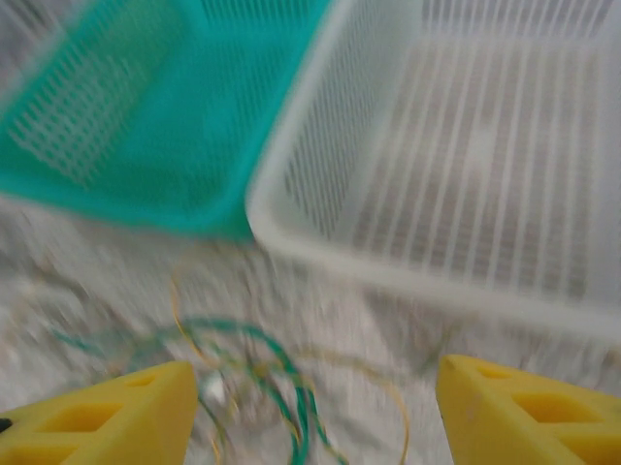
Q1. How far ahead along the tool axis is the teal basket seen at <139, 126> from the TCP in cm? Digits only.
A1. 37.9

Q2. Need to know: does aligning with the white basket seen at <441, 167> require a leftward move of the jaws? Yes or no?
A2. No.

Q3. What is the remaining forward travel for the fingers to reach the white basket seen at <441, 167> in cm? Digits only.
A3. 25.2

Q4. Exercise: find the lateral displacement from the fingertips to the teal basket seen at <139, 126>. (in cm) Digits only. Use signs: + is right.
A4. -20.0

